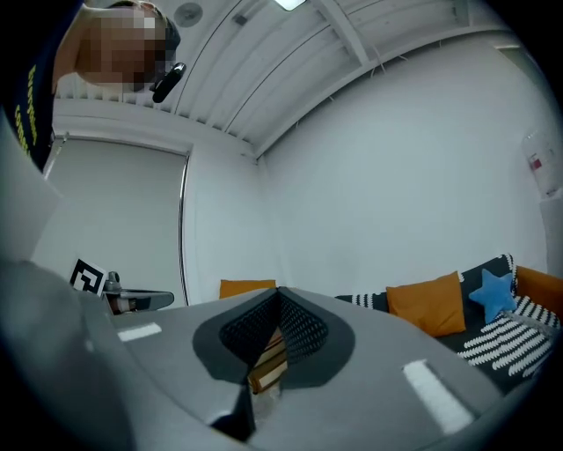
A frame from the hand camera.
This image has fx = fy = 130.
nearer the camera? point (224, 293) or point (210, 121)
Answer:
Point (224, 293).
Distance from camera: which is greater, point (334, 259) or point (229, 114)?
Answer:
Point (229, 114).
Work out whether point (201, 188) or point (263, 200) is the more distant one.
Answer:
Point (263, 200).
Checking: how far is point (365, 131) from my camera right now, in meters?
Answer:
1.02 metres.
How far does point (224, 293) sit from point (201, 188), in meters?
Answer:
1.09 metres.
